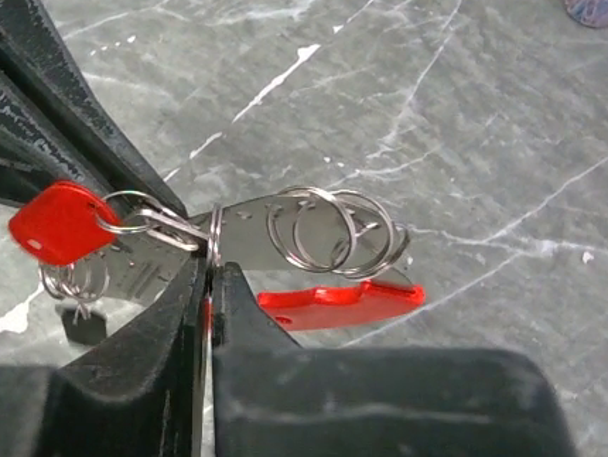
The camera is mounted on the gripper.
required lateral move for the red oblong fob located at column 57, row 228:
Left.
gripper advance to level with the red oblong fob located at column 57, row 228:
1 cm.
